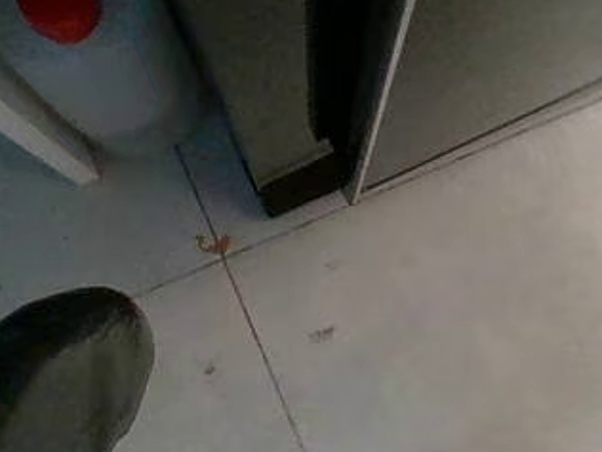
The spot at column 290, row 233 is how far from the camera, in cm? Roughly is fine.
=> 64
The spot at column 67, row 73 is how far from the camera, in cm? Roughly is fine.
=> 47
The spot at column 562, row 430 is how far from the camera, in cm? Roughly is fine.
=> 61
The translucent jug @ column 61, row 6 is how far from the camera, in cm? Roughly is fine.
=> 44
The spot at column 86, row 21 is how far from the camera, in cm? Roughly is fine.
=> 44
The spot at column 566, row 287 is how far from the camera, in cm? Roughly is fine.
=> 63
